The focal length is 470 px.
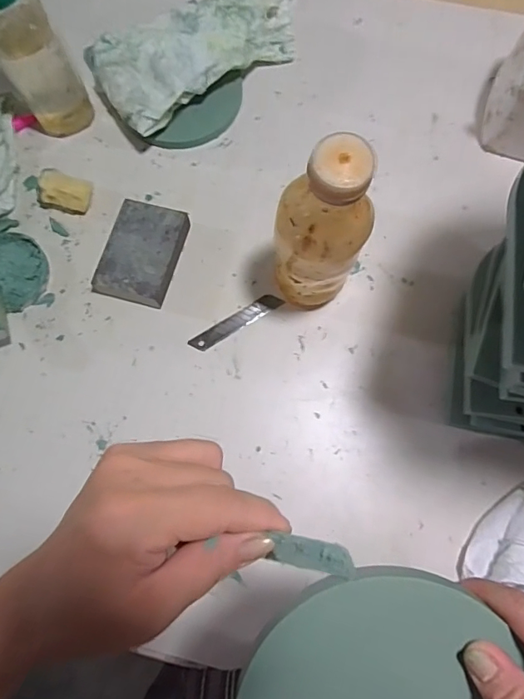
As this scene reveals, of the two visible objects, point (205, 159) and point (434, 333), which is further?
point (205, 159)

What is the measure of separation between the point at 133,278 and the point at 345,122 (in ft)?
0.97

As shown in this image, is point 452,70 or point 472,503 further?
point 452,70

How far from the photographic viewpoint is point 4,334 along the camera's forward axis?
457mm

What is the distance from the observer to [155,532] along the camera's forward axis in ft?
0.60

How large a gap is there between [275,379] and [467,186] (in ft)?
0.94

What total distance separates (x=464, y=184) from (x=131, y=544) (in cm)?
48.6

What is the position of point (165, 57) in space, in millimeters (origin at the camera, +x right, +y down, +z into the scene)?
(-98, -297, 482)

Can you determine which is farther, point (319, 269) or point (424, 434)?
point (424, 434)

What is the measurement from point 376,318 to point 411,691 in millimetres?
323

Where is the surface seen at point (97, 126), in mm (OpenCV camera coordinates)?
(-186, -252, 537)

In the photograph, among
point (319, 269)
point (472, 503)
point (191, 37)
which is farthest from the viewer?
point (191, 37)

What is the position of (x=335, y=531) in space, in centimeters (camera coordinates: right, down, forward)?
(6.7, 16.6, 43.3)

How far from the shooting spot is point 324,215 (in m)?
0.32

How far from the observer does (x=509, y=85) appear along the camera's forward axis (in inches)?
18.15

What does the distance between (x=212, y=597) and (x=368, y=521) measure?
0.15m

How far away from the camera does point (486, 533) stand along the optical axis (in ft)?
1.35

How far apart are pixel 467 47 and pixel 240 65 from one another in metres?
0.27

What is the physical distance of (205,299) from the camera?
1.585ft

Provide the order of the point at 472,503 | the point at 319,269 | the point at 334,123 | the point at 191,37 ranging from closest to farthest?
1. the point at 319,269
2. the point at 472,503
3. the point at 191,37
4. the point at 334,123

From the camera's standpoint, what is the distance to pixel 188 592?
0.20 metres

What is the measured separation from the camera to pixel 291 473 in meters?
0.45

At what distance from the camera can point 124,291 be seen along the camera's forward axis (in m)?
0.47
